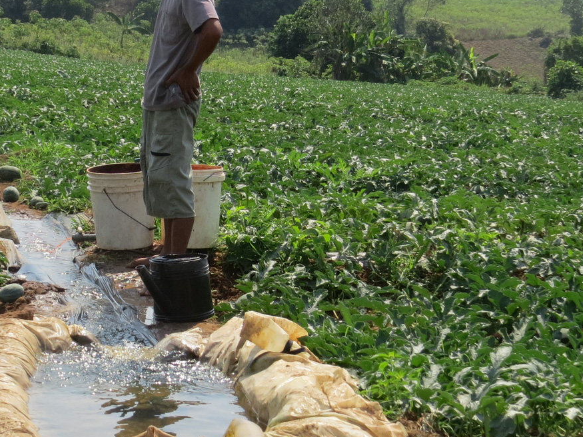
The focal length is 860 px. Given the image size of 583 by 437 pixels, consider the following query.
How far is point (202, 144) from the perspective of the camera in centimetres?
1226

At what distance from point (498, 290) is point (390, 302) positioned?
69cm

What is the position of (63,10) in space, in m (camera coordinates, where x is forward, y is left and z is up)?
(74.51, 20.01, 18.20)

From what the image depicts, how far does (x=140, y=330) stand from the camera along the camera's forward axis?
584 cm

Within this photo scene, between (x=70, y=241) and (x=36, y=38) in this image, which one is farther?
(x=36, y=38)

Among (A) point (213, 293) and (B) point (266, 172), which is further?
(B) point (266, 172)

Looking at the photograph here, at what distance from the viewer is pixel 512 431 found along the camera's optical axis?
156 inches

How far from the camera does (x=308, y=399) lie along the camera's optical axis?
4.17m

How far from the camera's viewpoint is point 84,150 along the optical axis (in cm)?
1178

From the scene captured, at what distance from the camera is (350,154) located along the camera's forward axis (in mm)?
12196

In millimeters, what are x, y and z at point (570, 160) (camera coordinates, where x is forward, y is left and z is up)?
(13110, -3966, 803)

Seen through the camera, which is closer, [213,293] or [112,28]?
[213,293]

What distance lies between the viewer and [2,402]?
4033 millimetres

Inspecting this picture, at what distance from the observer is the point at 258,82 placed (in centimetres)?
2725

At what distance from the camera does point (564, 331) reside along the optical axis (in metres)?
5.08

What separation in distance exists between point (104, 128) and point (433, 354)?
9632 millimetres

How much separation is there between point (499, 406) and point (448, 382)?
43cm

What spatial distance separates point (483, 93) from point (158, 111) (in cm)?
2704

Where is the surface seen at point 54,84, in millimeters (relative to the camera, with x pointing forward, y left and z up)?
(20548, 5776, 3278)

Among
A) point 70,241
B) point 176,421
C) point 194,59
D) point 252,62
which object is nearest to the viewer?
point 176,421

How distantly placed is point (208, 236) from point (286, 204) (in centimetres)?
130

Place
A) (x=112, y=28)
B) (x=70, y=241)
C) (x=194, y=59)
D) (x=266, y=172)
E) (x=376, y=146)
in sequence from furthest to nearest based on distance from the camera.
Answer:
(x=112, y=28), (x=376, y=146), (x=266, y=172), (x=70, y=241), (x=194, y=59)

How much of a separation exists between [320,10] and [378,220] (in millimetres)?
41709
